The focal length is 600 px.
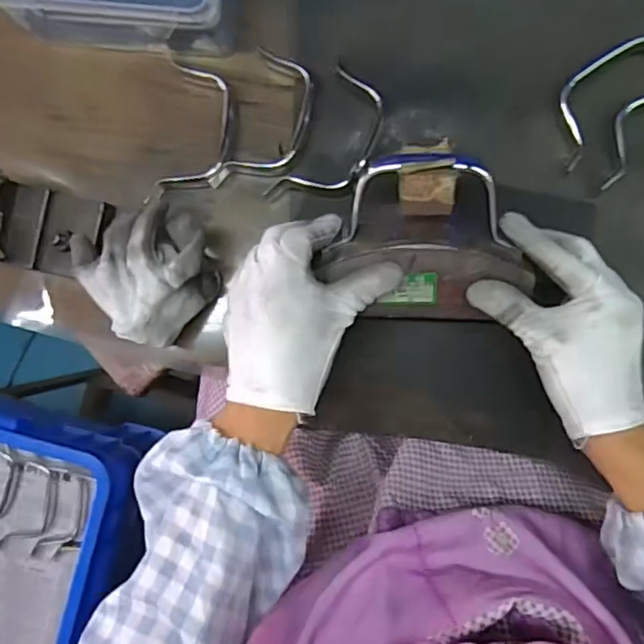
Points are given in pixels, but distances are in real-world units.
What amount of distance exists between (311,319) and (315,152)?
0.157m

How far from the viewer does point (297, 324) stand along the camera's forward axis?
1.174 ft

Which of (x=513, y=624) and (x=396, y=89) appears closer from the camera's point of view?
(x=513, y=624)

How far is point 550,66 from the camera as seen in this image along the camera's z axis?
0.446 metres

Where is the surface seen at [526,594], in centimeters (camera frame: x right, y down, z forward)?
(12.3, 16.4, 36.0)

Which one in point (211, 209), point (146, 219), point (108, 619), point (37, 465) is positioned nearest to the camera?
point (108, 619)

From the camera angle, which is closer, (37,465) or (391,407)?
(391,407)

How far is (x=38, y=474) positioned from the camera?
0.698 meters

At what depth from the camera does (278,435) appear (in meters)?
0.366

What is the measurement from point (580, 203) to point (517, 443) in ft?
0.590

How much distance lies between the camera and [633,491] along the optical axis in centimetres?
34.4

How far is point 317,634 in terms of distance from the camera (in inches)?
15.56

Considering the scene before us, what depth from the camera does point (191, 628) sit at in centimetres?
32.7

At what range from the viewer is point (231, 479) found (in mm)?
331

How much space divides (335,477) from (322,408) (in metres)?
0.095

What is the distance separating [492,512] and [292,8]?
15.98 inches

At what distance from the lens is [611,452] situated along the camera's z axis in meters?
0.349

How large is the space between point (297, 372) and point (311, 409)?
0.027m

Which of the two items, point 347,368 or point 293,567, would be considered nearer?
point 293,567

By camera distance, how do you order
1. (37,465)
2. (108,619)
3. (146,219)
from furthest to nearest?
(37,465), (146,219), (108,619)

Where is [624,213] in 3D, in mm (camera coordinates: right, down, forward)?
(215, -77, 427)

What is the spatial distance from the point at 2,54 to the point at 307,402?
41.4 cm

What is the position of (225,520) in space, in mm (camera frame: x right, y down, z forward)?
(-56, 114, 344)
